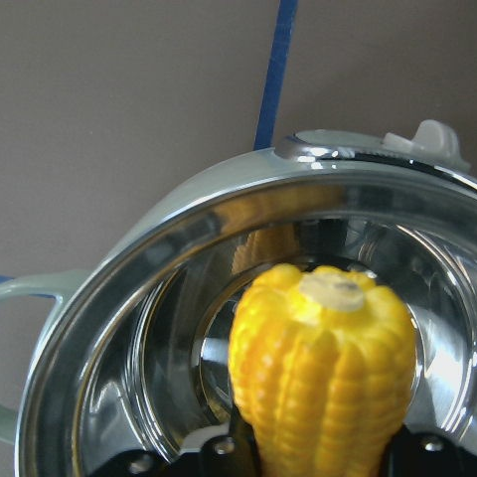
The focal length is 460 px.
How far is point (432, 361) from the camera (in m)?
0.256
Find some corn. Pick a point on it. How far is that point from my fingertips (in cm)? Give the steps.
Where the fingertips would meet: pixel (305, 405), depth ≈ 16.0 cm
Corn: pixel (321, 365), depth ≈ 10.5 cm
Ahead = object depth - fingertip depth = 10.5 - 16.0 = -5.5 cm
Right of the fingertips ≈ 0.0 cm
Down from the fingertips ≈ -2.9 cm
Distance = sqrt(ahead^2 + right^2 + down^2) = sqrt((-5.5)^2 + 0.0^2 + (-2.9)^2) = 6.2 cm
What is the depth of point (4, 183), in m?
0.282
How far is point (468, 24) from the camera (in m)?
0.270
